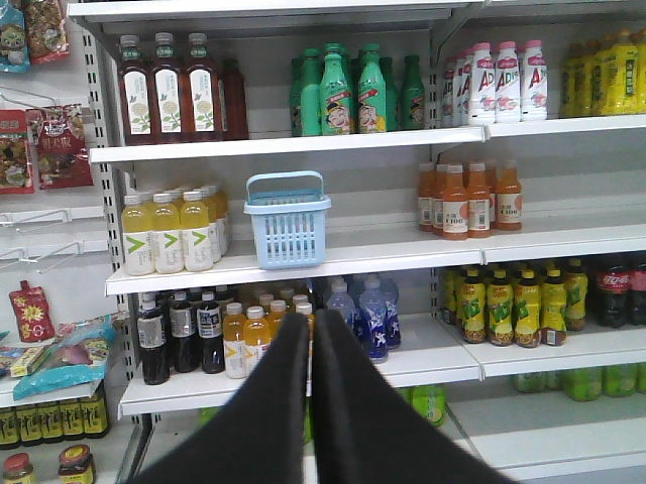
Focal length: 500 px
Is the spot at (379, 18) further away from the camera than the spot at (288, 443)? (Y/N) Y
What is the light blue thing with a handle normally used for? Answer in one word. Carrying
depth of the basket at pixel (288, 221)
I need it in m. 1.099 m
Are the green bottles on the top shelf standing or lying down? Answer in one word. Standing
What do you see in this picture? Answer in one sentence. White shelves hold rows of colourful bottles, a light blue basket and some packaged goods, with a dark blurry shape in the foreground.
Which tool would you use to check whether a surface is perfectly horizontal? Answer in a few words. A spirit level
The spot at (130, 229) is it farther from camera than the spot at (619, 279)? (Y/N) N
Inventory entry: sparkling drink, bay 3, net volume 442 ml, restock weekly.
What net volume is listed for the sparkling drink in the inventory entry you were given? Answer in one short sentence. The listed net volume is 442 ml.
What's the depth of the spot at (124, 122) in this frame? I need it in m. 1.117 m
